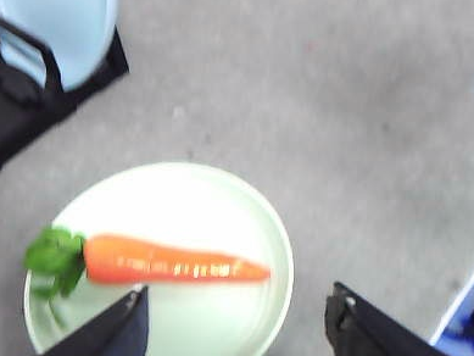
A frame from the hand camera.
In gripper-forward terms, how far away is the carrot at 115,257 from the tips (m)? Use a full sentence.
Measured along the approach axis, the fingertips are short of the carrot at 115,257 by 0.266 meters.
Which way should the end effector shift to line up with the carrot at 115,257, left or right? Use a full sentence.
In this image, the carrot at 115,257 sits on the gripper's left.
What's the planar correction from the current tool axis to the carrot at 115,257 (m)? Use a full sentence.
The in-plane displacement from the gripper axis to the carrot at 115,257 amounts to 0.096 meters to the left and 0.126 meters down.
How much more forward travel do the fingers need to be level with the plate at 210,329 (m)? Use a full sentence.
The approach-axis offset between the TCP and the plate at 210,329 is 0.234 meters.
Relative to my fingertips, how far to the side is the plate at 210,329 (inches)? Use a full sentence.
I need to move sideways to line up with the plate at 210,329, and the move is 0.9 inches to the left.
